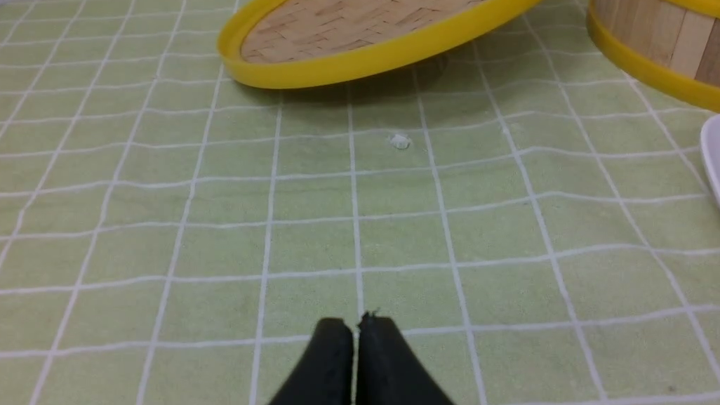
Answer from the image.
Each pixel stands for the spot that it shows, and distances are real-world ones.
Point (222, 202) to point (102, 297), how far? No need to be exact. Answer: Just about 0.08 meters.
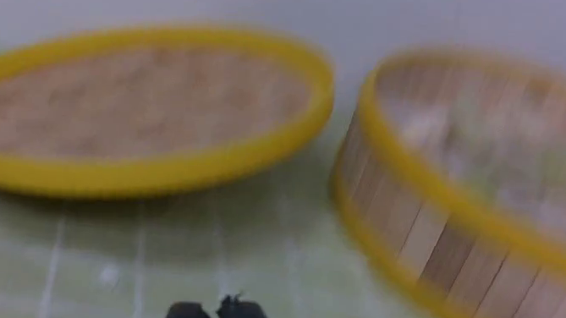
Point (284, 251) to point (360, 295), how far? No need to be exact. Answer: Just about 0.05 meters.
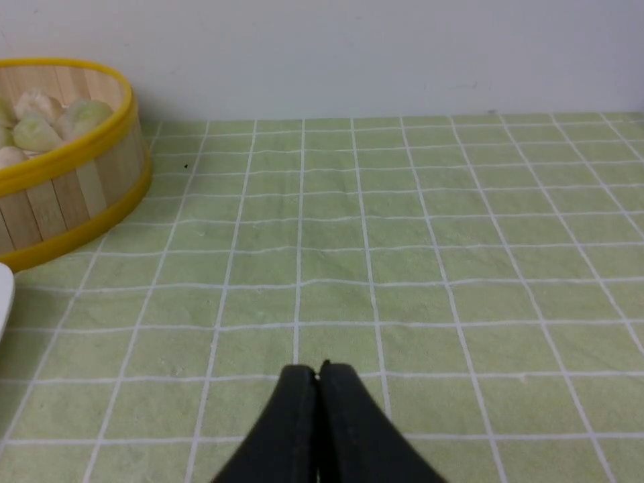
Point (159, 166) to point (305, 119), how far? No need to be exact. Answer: Just about 0.16 meters.
